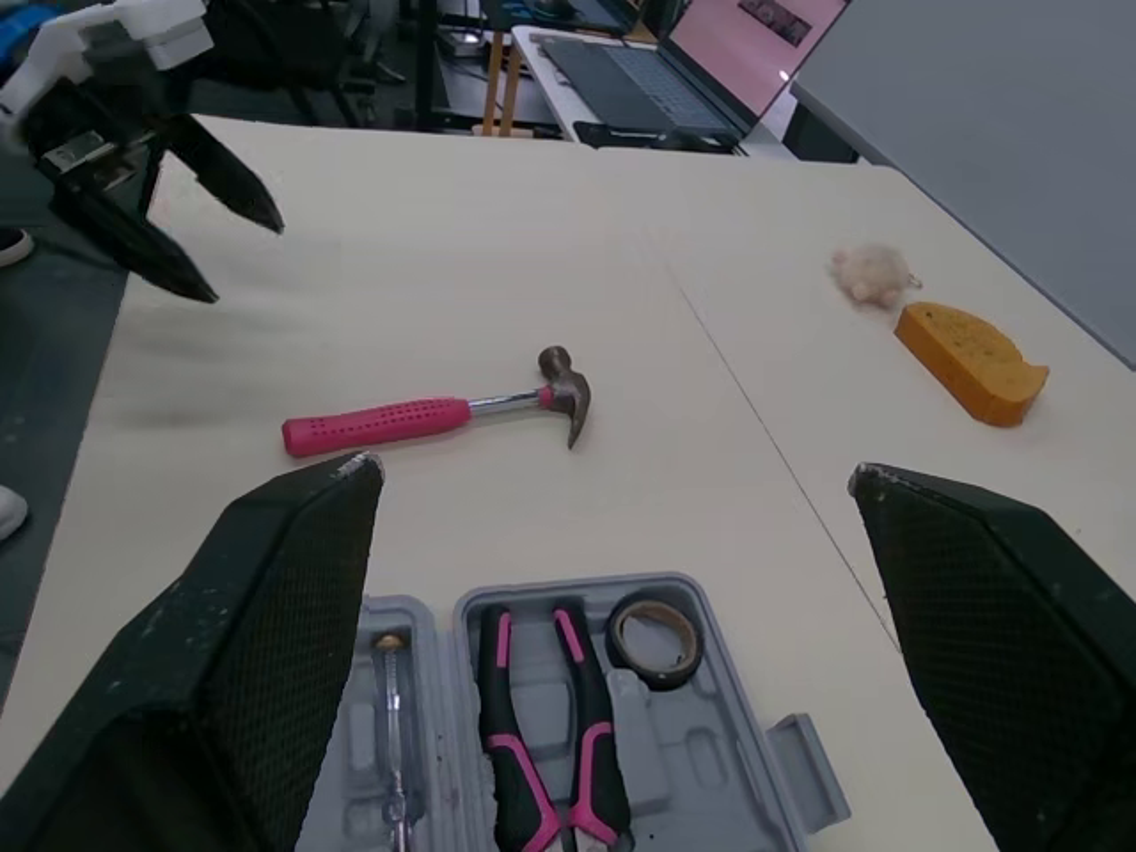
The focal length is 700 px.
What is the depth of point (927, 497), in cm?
8.4
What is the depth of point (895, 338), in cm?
55.0
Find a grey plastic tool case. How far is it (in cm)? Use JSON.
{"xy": [712, 781], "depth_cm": 27.1}
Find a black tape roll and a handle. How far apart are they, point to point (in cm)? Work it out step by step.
Black tape roll: pixel (645, 607), depth ~ 31.6 cm
Handle: pixel (419, 418), depth ~ 37.7 cm
Difference across the image ~ 14.5 cm
Depth difference = 37.7 - 31.6 = 6.1 cm
Total distance = sqrt(difference across the image**2 + depth difference**2) = sqrt(14.5**2 + 6.1**2) = 15.7 cm
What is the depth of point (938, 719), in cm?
8.1
